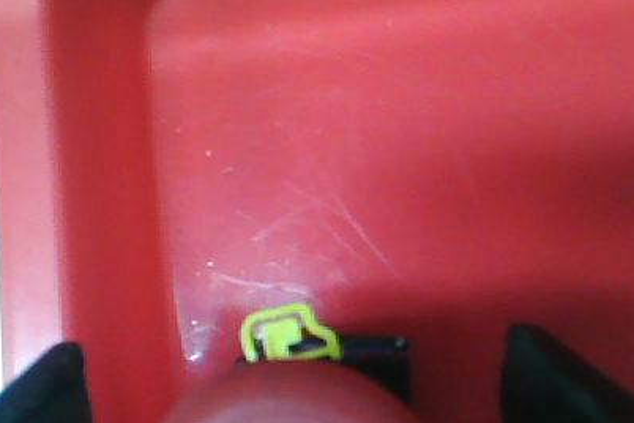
From the tips of the fingers, how far is it to the red tray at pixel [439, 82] in inches? Number only.
3.2
